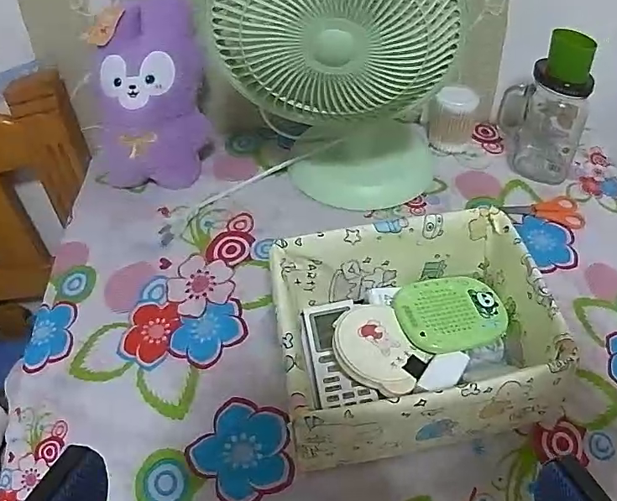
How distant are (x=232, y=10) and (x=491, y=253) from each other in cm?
29.7

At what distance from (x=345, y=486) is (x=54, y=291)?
14.23 inches

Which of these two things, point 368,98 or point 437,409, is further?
point 368,98

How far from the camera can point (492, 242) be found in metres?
0.421

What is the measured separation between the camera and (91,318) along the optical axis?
478mm

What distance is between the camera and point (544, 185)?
1.929 feet

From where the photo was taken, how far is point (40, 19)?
1.743ft

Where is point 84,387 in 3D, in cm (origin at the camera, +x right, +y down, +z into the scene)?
(-20.4, 12.0, 42.4)

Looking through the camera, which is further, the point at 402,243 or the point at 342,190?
the point at 342,190

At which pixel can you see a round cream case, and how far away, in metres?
[373, 349], 0.379 metres

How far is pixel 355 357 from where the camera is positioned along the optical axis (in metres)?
0.371

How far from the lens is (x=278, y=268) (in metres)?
0.379

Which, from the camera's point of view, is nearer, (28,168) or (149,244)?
(149,244)

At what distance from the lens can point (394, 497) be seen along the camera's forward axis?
0.349 meters

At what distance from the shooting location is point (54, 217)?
74.2 cm

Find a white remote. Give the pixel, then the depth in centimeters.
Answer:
(324, 356), 40.5 centimeters

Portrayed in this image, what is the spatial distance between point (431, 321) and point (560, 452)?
0.512 feet

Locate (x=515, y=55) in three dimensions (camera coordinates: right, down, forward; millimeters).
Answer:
(275, -268, 620)

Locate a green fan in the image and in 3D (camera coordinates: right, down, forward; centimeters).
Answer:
[337, 53], at (2.2, -15.6, 38.5)

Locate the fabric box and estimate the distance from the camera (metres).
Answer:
(426, 355), 0.382 metres

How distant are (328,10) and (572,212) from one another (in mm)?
378
